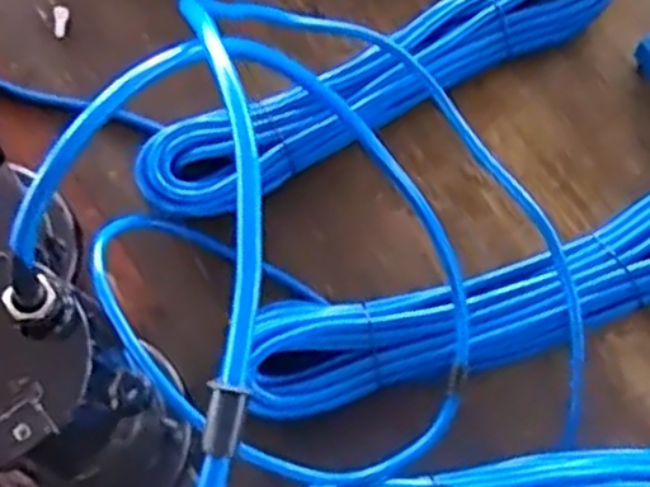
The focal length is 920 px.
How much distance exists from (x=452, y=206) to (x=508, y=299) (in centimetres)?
8.4

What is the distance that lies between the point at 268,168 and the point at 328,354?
12.6 cm

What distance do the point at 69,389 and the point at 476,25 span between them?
0.39 m

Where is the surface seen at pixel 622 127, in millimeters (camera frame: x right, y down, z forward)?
(210, -82, 641)

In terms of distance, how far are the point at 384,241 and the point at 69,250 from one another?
0.21 m

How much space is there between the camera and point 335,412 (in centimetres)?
56.1

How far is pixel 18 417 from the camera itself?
0.33 meters

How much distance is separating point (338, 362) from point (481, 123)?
204 mm

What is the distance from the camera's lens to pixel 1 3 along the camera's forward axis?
65.7 cm

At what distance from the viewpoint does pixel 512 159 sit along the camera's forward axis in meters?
0.63

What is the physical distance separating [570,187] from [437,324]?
0.15m

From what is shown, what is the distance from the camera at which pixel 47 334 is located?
34.7cm

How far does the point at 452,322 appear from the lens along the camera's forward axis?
554 millimetres

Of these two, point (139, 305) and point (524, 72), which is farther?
point (524, 72)

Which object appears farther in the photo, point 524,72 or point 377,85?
point 524,72

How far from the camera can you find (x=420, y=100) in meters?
0.61

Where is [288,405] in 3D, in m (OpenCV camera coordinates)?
(-0.021, 0.096, 0.548)

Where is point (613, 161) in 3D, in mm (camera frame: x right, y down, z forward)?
(200, -57, 632)

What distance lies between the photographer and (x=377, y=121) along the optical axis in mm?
617

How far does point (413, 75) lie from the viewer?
59.8cm
